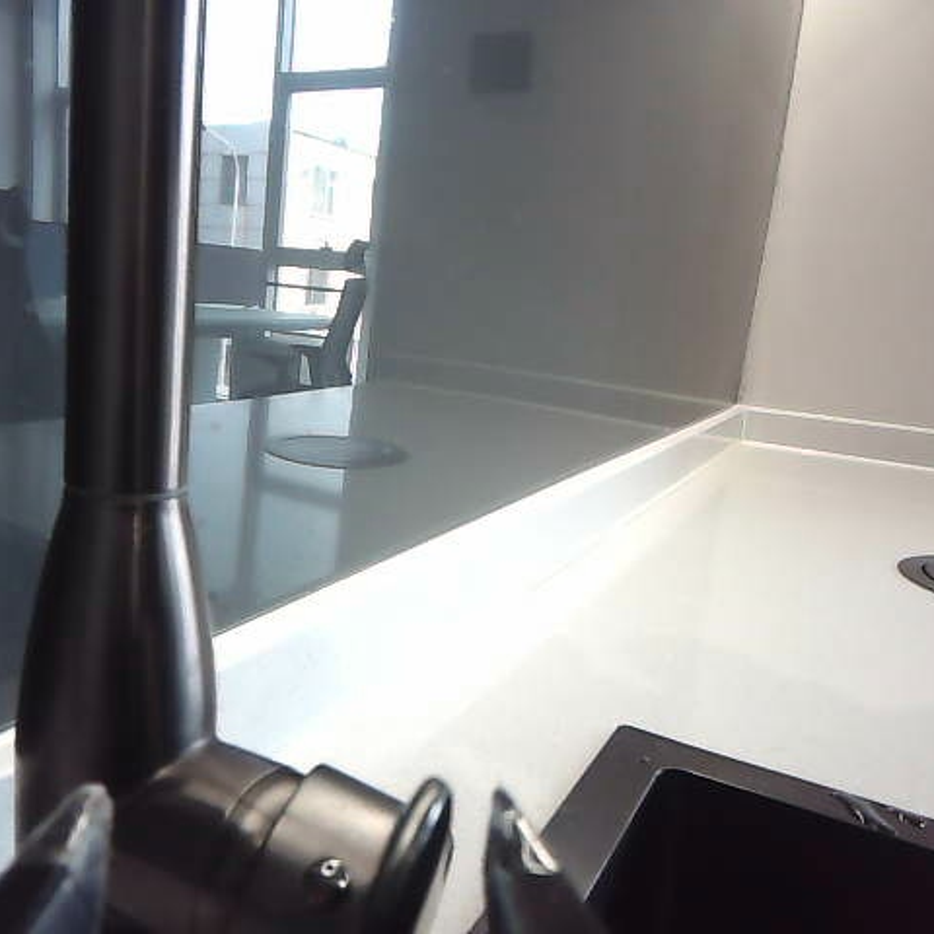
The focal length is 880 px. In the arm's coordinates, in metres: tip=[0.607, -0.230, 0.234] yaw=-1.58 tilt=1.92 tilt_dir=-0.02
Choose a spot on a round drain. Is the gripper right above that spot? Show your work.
Round drain: pixel (341, 452)
Spot straight below the gripper: below the image
Gap right in the image ≈ -0.010 m
Gap up in the image ≈ 0.321 m
Image right, in the arm's axes = (cos(yaw), sin(yaw)) = (cos(-1.58), sin(-1.58)) = (-0.009, -1.000)
Image up, in the arm's axes = (-sin(yaw), cos(yaw)) = (1.000, -0.009)
Move = gap right * image right + gap up * image up = -0.010 * (-0.009, -1.000) + 0.321 * (1.000, -0.009) = (0.321, 0.007) m
New position = tip + move = (0.607, -0.230) + (0.321, 0.007) = (0.928, -0.223) m
Distance to move = sqrt(0.321^2 + 0.007^2) = 0.321 m
Lined up (within 0.02 m)? 0.321 >= 0.02, so no
